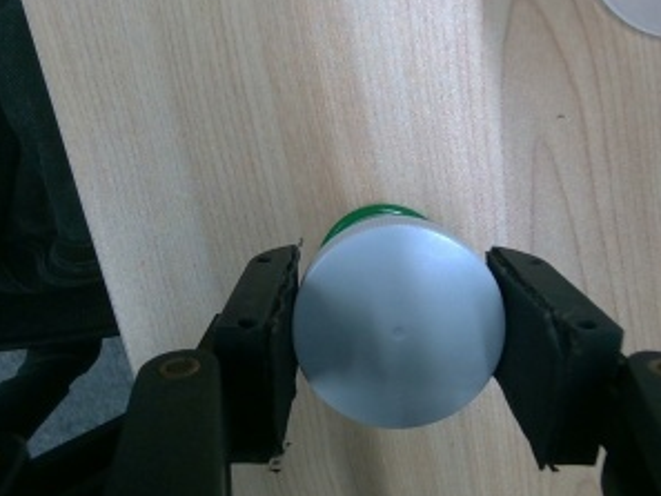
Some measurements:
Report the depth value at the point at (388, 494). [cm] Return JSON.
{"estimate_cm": 16}
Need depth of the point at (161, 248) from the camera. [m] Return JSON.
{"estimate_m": 0.15}
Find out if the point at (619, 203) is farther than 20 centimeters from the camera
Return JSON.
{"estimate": false}
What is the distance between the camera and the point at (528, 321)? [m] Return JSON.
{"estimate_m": 0.08}
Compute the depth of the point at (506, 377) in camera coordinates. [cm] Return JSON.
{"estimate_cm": 9}
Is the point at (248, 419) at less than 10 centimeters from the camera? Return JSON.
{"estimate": true}
